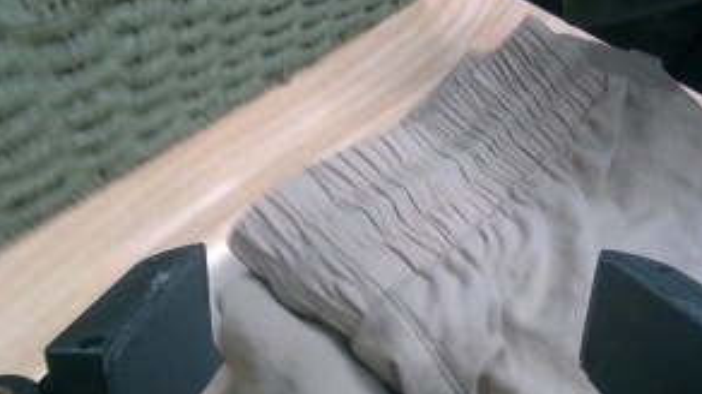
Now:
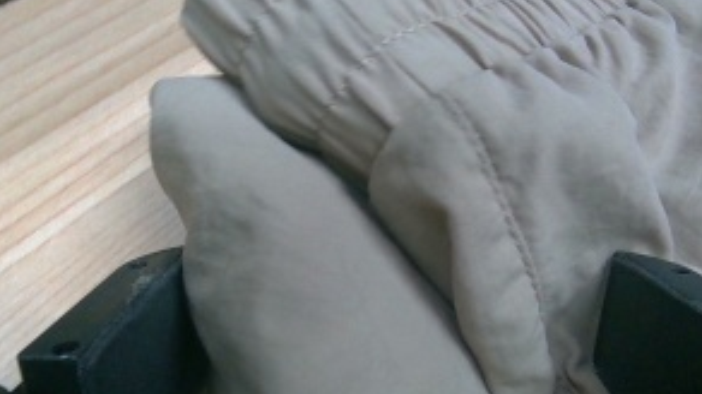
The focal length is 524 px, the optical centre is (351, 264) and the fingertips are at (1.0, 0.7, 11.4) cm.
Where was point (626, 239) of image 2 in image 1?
[506, 369]
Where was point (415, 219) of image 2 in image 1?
[381, 362]
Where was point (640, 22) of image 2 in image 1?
[517, 212]
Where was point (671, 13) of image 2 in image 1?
[537, 202]
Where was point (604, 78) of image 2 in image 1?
[487, 265]
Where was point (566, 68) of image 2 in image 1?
[463, 265]
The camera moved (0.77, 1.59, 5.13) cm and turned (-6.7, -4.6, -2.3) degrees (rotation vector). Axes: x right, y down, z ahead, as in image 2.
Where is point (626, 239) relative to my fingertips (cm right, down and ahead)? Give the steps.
Same point in image 1: (506, 369)
Lens distortion: small
Without the rotation = (506, 369) rotated by (6.7, 4.6, 2.3) degrees = (547, 315)
Disparity in x = 547 - 626 = -79 px
Pixels from centre = 547 - 351 = 196 px
Depth = (focal length * move right - pixels from centre * move ahead) / disparity = (524 * 0.77 - 196 * 5.13) / (-79) = (403.48 - 1005.48) / (-79) = -602 / (-79) = 7.6 cm
Right of the camera = (x - centre x) * depth / focal length = (626 - 351) * 7.6 / 524 = 4.0 cm
Down from the camera = (y - centre y) * depth / focal length = (239 - 264) * 7.6 / 524 = -0.4 cm
From the fingertips = (right, down, depth) - fingertips = (4.0, -0.4, 7.6) - (1.0, 0.7, 11.4) = (3.0, -1.1, -3.8) cm
Is that point where the fingertips would close? no
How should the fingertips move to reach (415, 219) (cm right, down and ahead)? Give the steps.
Same point in image 1: (381, 362)
Lens distortion: small
Without the rotation = (381, 362) rotated by (6.7, 4.6, 2.3) degrees = (420, 302)
Disparity in y = 302 - 219 = 83 px
Pixels from centre = 302 - 264 = 38 px
Depth = (focal length * move down - pixels from centre * move ahead) / disparity = (524 * 1.59 - 38 * 5.13) / 83 = (833.16 - 194.94) / 83 = 638.22 / 83 = 7.7 cm
Right of the camera = (x - centre x) * depth / focal length = (415 - 351) * 7.7 / 524 = 0.9 cm
Down from the camera = (y - centre y) * depth / focal length = (219 - 264) * 7.7 / 524 = -0.7 cm
From the fingertips = (right, down, depth) - fingertips = (0.9, -0.7, 7.7) - (1.0, 0.7, 11.4) = (-0.1, -1.4, -3.7) cm
Is that point where the fingertips would close? no
